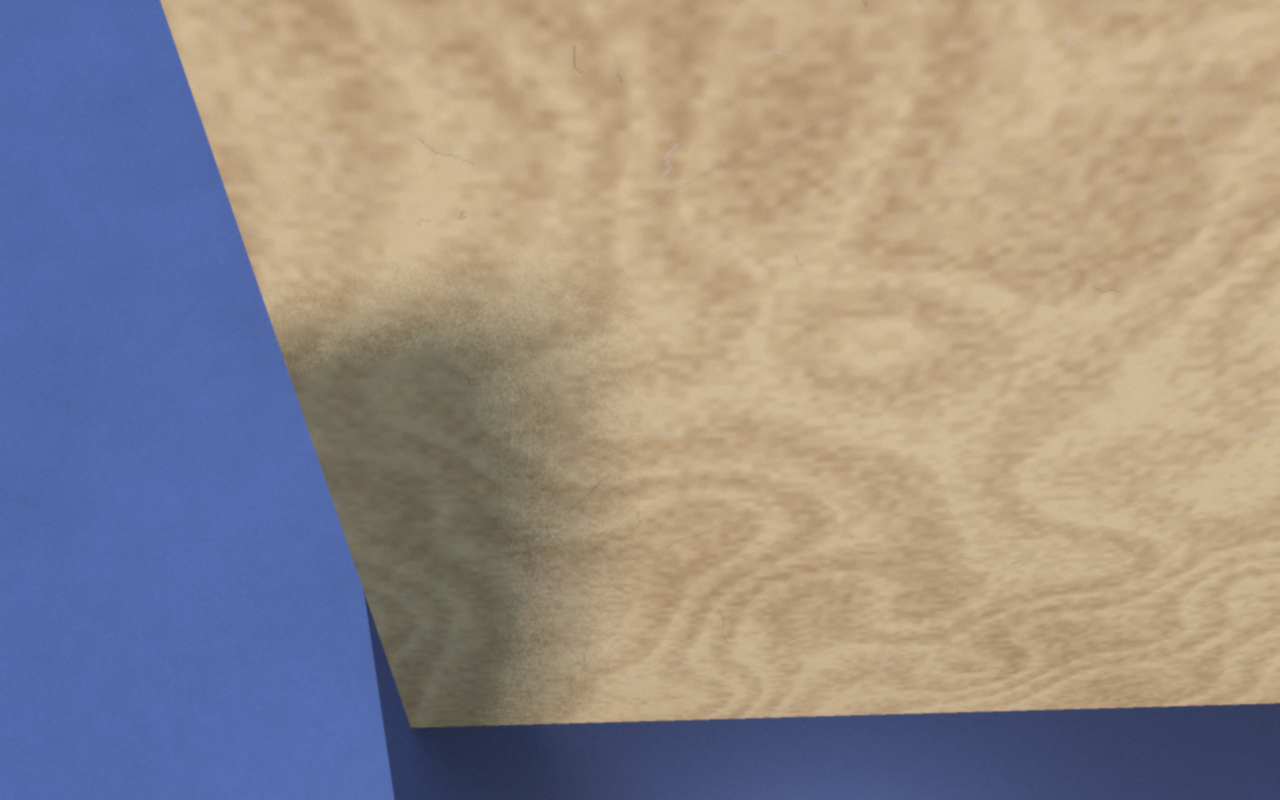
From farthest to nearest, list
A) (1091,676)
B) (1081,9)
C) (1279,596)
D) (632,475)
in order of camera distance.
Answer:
(1091,676) > (1279,596) > (632,475) > (1081,9)

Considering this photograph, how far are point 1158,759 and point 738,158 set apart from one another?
0.517 ft

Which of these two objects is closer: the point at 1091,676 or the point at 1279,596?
the point at 1279,596

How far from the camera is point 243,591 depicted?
0.234 meters

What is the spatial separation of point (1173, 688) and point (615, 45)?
0.167m

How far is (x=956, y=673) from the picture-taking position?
210mm

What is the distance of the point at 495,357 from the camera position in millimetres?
132

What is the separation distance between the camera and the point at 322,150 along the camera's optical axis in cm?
10.7

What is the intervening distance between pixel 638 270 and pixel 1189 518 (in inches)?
3.41

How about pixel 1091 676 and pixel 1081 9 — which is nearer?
pixel 1081 9

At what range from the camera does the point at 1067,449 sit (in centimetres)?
15.2

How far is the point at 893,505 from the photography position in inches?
6.36

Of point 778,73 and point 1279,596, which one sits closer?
point 778,73

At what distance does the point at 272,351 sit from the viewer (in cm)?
26.1

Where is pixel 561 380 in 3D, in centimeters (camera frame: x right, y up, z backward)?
(-0.8, 0.2, -13.6)

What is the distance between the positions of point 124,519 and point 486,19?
17.2 cm

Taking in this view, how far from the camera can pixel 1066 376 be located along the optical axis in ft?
0.456

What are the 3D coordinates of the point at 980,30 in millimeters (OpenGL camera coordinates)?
(25, 27, -99)

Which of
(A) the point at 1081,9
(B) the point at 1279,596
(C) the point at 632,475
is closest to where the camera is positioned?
(A) the point at 1081,9

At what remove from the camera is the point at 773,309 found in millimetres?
127

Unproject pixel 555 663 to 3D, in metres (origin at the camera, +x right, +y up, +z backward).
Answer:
(-0.013, -0.039, -0.200)

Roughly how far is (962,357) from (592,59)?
55mm
